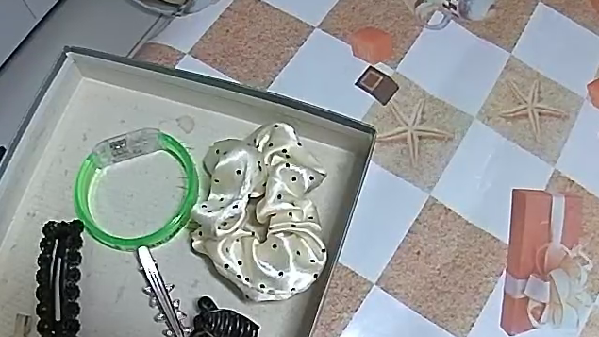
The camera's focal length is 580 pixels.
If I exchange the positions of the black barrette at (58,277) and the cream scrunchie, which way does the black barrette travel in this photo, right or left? right
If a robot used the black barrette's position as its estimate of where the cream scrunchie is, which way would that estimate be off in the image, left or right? left
